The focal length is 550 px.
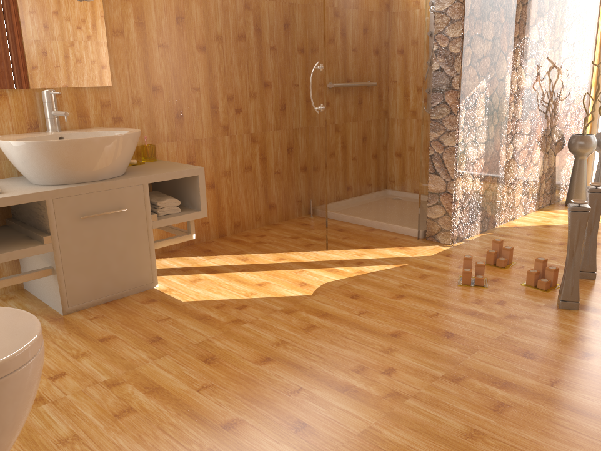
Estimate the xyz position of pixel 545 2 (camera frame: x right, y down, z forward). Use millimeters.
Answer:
(1589, -1447, 3612)

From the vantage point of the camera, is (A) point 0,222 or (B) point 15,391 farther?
(A) point 0,222

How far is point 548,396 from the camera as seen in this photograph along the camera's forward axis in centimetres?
177

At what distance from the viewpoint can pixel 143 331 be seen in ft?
7.58

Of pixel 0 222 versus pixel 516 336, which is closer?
pixel 516 336

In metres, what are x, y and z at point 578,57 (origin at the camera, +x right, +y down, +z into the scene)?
(2.07, -1.25, 4.15)

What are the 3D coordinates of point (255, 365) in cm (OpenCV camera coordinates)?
(-17, 51, 201)

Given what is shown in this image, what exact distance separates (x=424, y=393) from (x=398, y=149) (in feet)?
10.3

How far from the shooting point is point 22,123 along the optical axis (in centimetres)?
270

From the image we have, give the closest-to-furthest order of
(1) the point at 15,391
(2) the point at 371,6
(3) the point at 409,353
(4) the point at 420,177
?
(1) the point at 15,391 < (3) the point at 409,353 < (4) the point at 420,177 < (2) the point at 371,6

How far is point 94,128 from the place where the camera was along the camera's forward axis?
2887 millimetres

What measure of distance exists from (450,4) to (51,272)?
2.45 meters

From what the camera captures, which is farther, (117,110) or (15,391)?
(117,110)

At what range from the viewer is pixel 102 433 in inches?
64.7

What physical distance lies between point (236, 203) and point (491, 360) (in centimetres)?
213

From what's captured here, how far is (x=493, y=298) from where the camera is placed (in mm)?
2560

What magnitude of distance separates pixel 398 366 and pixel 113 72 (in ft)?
7.00

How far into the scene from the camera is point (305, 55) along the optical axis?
154 inches

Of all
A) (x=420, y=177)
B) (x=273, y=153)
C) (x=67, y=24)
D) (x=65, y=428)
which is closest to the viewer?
(x=65, y=428)

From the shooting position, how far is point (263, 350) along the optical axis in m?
2.12

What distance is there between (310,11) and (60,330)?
247 centimetres

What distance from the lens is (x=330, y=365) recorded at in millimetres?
1996

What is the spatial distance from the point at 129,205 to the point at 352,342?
1237mm
